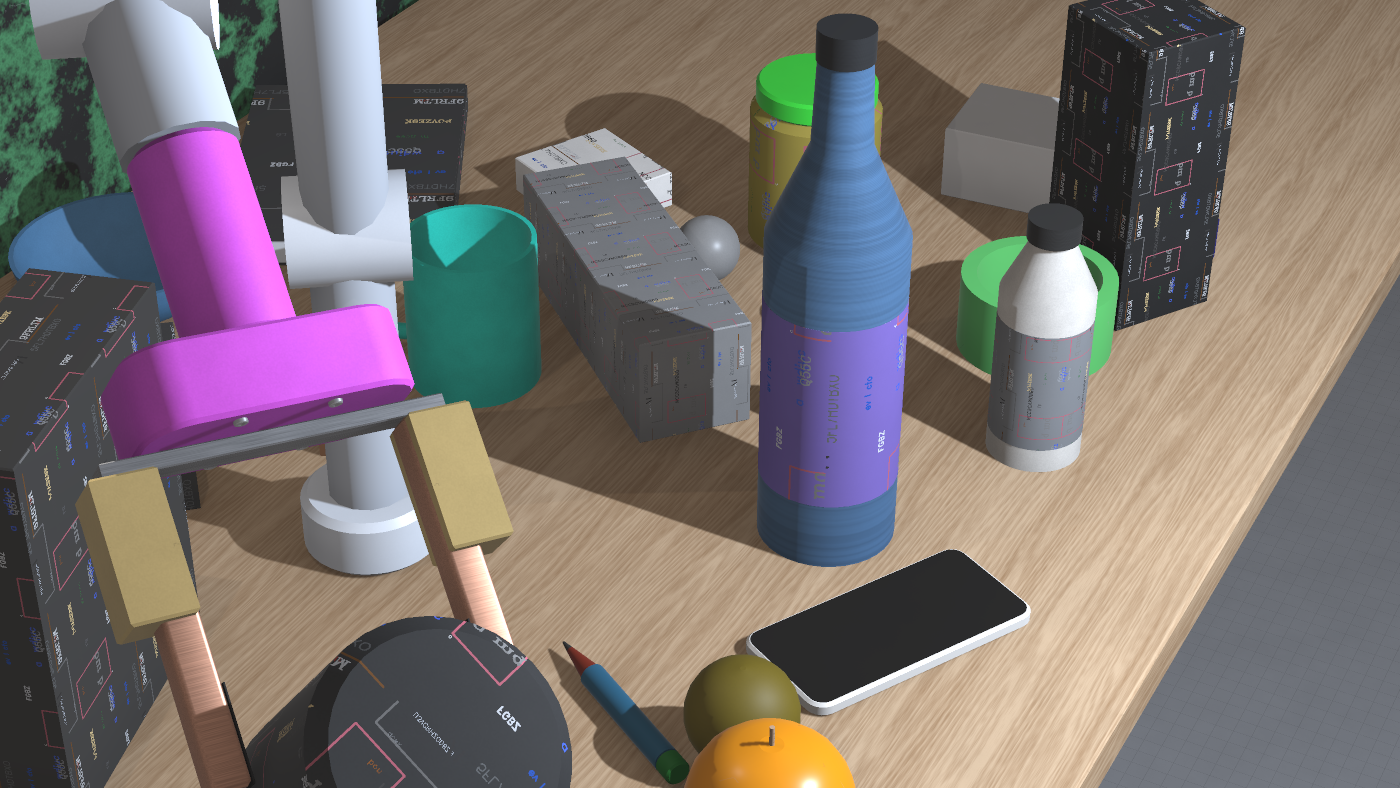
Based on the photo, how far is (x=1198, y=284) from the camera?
1.540m

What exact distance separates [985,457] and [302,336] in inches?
25.92

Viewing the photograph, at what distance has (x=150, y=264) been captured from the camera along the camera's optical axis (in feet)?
5.150

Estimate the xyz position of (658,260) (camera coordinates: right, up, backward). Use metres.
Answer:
(-0.025, 0.079, -1.458)

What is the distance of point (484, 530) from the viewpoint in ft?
2.776

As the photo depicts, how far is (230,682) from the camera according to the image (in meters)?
1.242

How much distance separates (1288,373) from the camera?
1.485 m

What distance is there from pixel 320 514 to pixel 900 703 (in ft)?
1.061

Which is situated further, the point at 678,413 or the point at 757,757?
the point at 678,413

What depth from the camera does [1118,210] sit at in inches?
58.45

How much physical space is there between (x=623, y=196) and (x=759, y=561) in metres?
0.299

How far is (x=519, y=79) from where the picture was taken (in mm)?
1805

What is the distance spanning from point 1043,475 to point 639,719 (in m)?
0.318

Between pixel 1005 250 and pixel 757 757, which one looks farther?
pixel 1005 250

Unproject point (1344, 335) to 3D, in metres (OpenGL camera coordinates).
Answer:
(0.399, 0.036, -1.521)

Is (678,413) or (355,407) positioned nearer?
(355,407)

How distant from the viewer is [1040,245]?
133.2 cm
